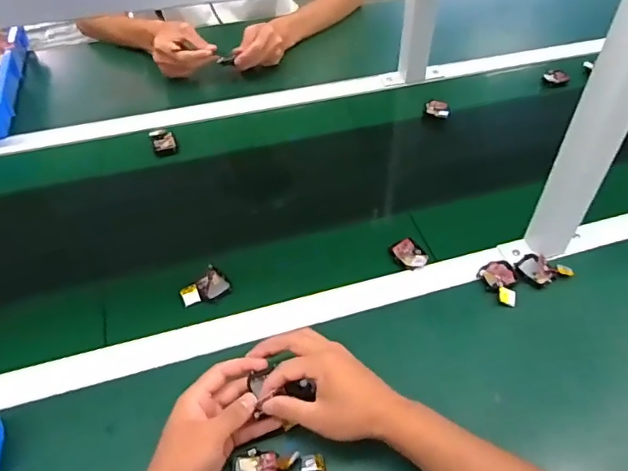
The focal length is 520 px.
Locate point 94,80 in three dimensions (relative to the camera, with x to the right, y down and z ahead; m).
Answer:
(-0.442, -0.313, 1.075)

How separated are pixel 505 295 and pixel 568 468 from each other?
190mm

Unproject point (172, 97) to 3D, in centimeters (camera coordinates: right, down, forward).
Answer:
(-26.0, -25.5, 97.4)

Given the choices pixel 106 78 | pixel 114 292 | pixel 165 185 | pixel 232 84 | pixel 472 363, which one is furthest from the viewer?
pixel 106 78

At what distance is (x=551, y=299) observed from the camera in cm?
59.4

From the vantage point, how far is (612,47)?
1.521ft

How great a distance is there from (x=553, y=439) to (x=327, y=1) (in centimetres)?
85.5

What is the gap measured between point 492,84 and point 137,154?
0.652 metres

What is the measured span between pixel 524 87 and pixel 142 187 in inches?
27.28

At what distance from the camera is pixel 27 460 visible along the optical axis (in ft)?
1.621

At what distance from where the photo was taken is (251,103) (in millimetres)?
875

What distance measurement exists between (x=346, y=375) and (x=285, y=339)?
0.243 ft

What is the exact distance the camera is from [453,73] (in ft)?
2.985

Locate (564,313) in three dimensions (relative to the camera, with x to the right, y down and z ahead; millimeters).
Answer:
(289, 91, 581)

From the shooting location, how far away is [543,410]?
52.0 centimetres

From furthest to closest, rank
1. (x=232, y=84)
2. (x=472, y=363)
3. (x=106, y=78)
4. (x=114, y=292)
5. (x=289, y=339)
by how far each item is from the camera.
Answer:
(x=106, y=78) > (x=232, y=84) > (x=114, y=292) > (x=472, y=363) > (x=289, y=339)

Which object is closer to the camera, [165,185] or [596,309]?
[596,309]

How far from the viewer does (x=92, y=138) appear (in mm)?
794

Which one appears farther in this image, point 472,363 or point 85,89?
point 85,89

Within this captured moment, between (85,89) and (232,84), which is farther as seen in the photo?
(85,89)

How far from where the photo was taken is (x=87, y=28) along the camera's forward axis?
103.5 cm

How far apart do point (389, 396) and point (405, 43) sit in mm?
625

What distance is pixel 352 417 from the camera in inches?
17.64
